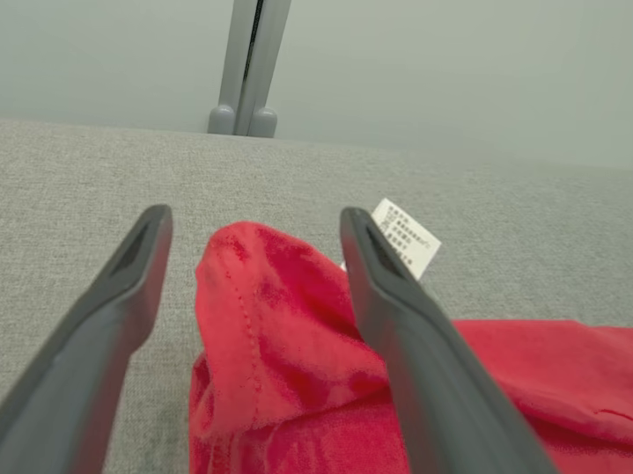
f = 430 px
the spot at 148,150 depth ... 10.9 inches.
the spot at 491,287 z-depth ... 10.1 inches.
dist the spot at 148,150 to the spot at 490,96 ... 27.0 inches.
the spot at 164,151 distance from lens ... 11.0 inches.
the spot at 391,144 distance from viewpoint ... 31.2 inches.
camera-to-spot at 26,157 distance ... 9.1 inches.
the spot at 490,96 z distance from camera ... 31.1 inches.
